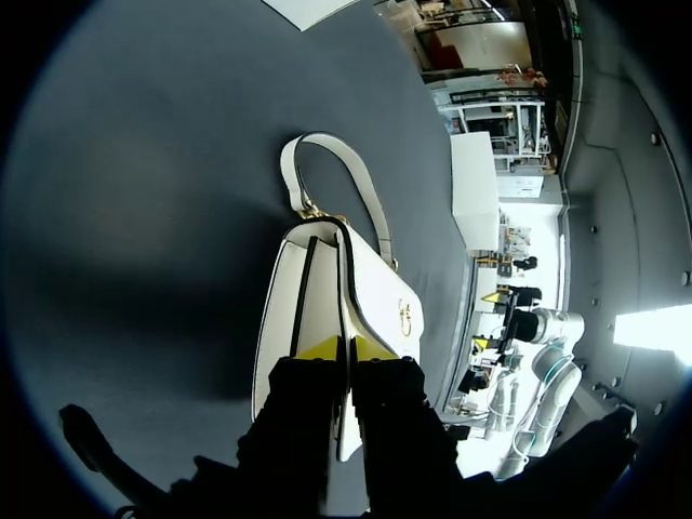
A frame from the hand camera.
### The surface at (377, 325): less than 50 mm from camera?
No.

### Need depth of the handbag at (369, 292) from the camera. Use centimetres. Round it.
Approximately 13 cm.

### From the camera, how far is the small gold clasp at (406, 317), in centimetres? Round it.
Approximately 18 cm.

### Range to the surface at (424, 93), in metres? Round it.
Approximately 0.47 m.

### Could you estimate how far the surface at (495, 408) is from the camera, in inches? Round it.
Approximately 44 in.

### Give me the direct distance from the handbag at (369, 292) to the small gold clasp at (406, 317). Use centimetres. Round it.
Approximately 7 cm.

